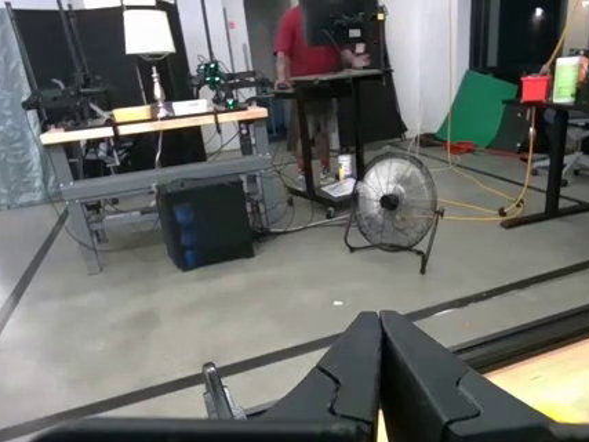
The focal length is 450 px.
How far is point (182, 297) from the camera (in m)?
2.268
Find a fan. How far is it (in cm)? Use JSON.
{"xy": [395, 213], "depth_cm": 232.9}
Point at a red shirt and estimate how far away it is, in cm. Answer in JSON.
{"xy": [312, 60], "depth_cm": 307.4}
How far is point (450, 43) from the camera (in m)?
4.434
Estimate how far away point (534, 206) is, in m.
3.000
